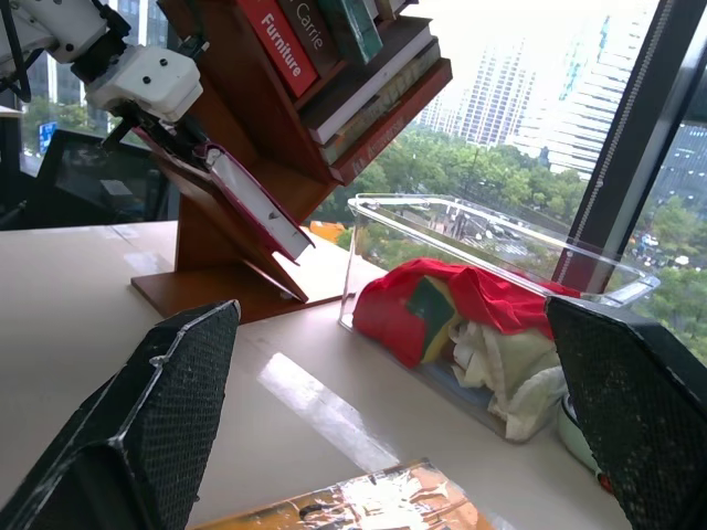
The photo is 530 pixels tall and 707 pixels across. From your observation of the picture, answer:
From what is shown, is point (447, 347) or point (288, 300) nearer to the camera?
point (447, 347)

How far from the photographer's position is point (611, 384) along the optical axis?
76 mm

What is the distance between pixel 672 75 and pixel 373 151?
429mm

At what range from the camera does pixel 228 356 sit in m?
0.097

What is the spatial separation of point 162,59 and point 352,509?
0.364 metres

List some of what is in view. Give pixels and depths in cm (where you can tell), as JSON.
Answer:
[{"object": "wooden bookshelf", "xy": [211, 276]}, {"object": "book", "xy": [238, 192], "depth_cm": 42.2}]

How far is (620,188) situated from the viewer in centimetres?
63.8

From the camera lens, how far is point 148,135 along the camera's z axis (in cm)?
39.1

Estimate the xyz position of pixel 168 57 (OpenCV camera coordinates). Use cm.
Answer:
(-14.0, -16.4, 33.7)

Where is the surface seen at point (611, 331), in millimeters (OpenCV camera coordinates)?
(47, 12, 76)

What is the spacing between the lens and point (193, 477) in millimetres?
75

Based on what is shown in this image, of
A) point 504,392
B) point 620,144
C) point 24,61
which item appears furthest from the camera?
point 620,144

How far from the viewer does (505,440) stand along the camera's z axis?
1.445 feet

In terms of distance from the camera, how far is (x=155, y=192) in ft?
3.364

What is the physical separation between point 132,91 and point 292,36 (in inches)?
7.38

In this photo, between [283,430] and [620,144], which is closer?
[283,430]

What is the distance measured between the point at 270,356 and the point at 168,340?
0.429 metres

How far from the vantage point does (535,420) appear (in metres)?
0.433
